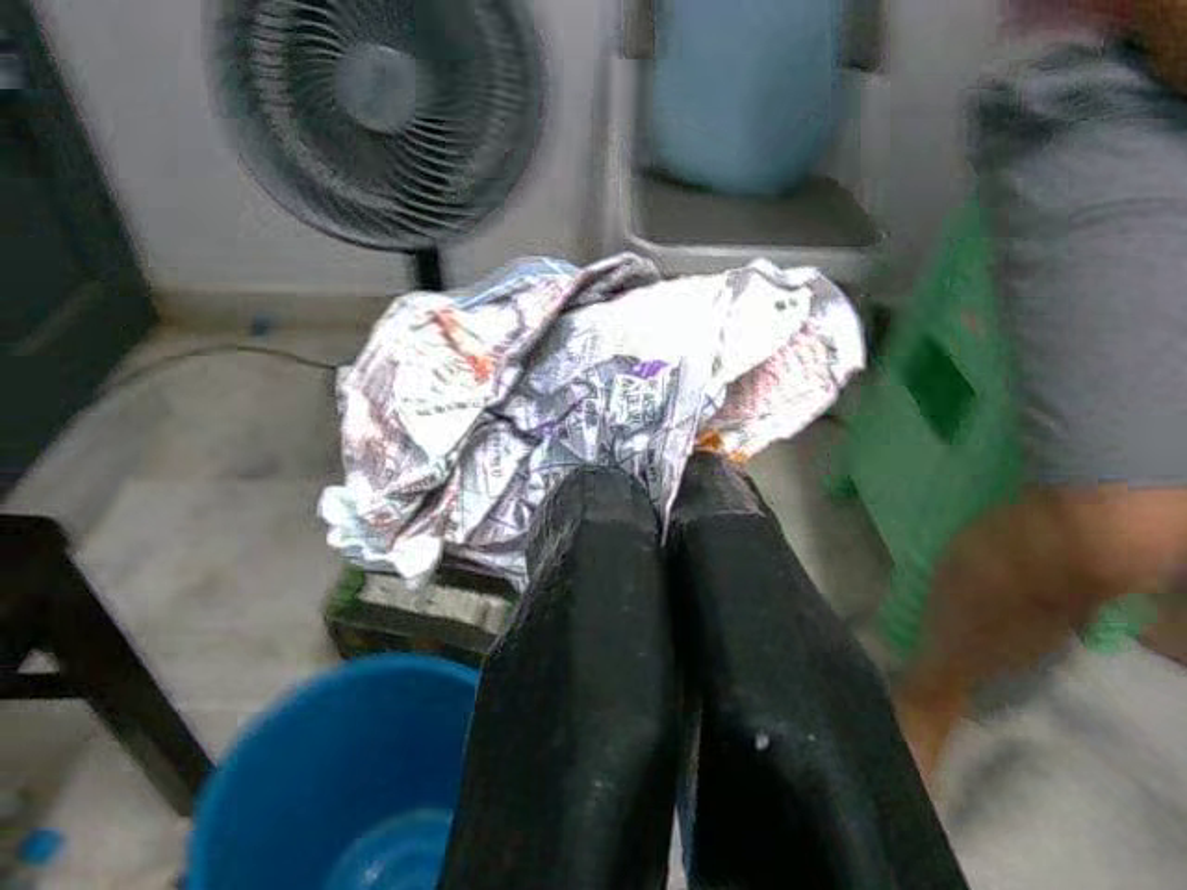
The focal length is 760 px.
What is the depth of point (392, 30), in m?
0.564
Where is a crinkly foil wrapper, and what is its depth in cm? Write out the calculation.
Location: (575, 399)
Edges: (344, 477), (859, 324)
Size in pixels = sqrt((859 - 344)^2 + (477 - 324)^2) = 537 px
True size: about 8.2 cm
Distance = focal length * true size / size in pixels = 760 * 8.2 / 537 = 11.6 cm
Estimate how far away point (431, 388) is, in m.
0.116
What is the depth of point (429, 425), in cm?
11.5
